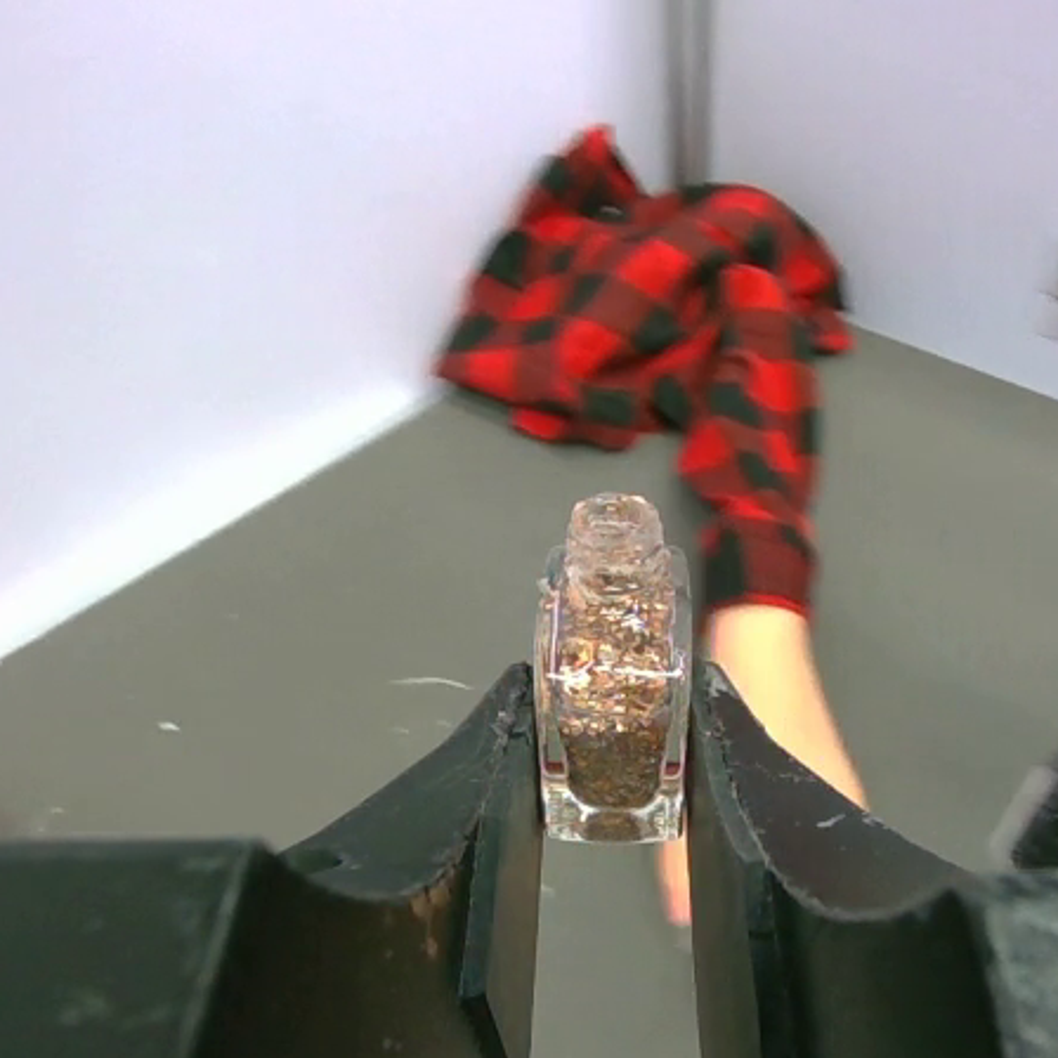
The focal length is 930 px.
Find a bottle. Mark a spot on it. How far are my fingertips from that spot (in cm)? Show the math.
Where the fingertips would meet: pixel (615, 687), depth ~ 14.9 cm
Bottle: pixel (615, 591), depth ~ 11.8 cm
Forward = object depth - fingertip depth = 11.8 - 14.9 = -3.1 cm
Right of the fingertips ~ 0.0 cm
Down from the fingertips ~ -1.6 cm
Total distance = sqrt(forward**2 + right**2 + down**2) = sqrt((-3.1)**2 + 0.0**2 + (-1.6)**2) = 3.5 cm
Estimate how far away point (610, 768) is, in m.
0.12
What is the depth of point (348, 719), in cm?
46.9
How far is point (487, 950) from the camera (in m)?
0.08
